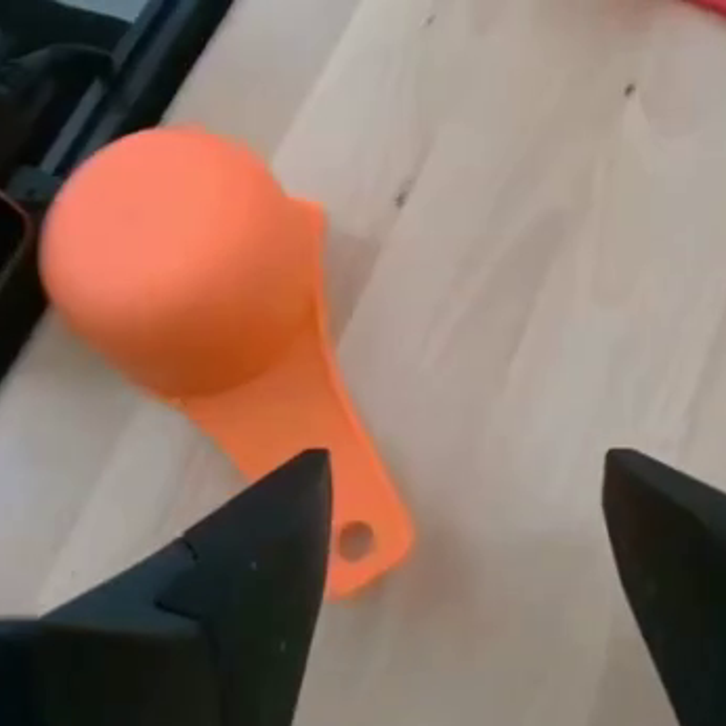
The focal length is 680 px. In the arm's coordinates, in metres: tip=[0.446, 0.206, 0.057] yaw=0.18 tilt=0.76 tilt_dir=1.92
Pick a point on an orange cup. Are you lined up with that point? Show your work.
Orange cup: pixel (181, 271)
Where the gripper would land, going straight down: (489, 543)
Offset right in the image ≈ -0.068 m
Offset up in the image ≈ 0.058 m
Image right, in the arm's axes = (cos(yaw), sin(yaw)) = (cos(0.18), sin(0.18)) = (0.984, 0.179)
Image up, in the arm's axes = (-sin(yaw), cos(yaw)) = (-0.179, 0.984)
Move = offset right × image right + offset up × image up = -0.068 × (0.984, 0.179) + 0.058 × (-0.179, 0.984) = (-0.077, 0.045) m
Target = tip + move = (0.446, 0.206) + (-0.077, 0.045) = (0.369, 0.251) m
Distance to move = √((-0.077)² + 0.045²) = 0.089 m
Lined up (within 0.02 m)? 0.089 ≥ 0.02, so no
